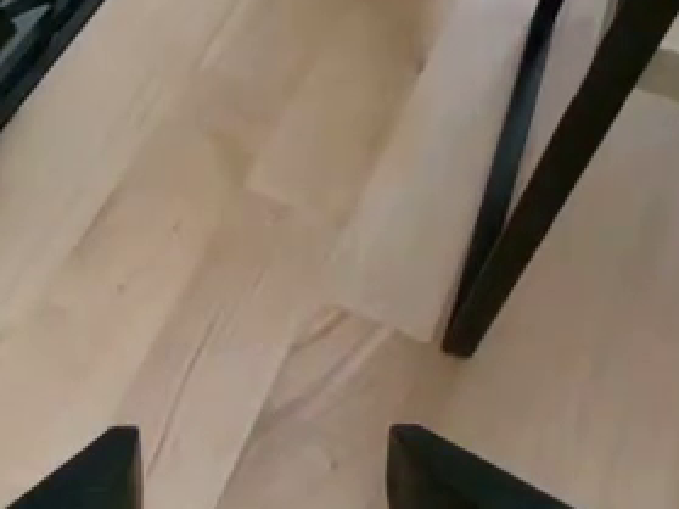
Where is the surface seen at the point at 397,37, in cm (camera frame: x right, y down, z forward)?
(2.5, -10.3, 39.5)

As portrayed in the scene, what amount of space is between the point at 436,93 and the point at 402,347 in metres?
0.134

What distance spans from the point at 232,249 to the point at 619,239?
0.161 m

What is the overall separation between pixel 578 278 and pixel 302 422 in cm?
13.0

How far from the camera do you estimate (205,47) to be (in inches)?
14.58

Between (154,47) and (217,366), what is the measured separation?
0.539ft

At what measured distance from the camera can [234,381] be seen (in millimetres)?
281

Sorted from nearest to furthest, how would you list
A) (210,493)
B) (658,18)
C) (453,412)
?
(658,18) < (210,493) < (453,412)

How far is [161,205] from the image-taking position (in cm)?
31.7

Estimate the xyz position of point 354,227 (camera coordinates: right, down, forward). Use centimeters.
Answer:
(0.4, -1.0, 32.9)

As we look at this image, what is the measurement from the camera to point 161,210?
0.316m

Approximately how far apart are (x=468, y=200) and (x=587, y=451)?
0.367 feet

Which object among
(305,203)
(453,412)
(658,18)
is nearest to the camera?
(658,18)

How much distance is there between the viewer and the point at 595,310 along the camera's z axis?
0.328m

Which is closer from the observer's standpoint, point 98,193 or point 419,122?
point 98,193

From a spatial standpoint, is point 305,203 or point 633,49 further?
point 305,203

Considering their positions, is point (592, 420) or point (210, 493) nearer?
point (210, 493)

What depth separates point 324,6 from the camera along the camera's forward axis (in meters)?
0.399

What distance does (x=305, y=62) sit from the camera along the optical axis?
1.234 feet

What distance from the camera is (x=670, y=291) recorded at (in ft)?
1.117

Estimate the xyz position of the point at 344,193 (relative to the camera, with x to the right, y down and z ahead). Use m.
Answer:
(0.000, -0.025, 0.338)

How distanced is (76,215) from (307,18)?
0.157 metres

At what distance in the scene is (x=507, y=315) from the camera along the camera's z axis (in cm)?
31.9
